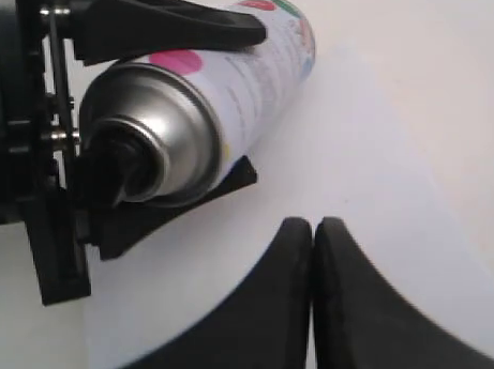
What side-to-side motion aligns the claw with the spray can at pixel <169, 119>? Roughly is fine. left: 5 cm
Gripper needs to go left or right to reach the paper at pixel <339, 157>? right
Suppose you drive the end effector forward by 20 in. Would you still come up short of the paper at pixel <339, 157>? no
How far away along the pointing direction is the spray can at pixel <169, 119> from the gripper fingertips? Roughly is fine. 9 cm
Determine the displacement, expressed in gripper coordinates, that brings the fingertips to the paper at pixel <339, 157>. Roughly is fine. right: 2 cm, down: 6 cm, forward: 21 cm
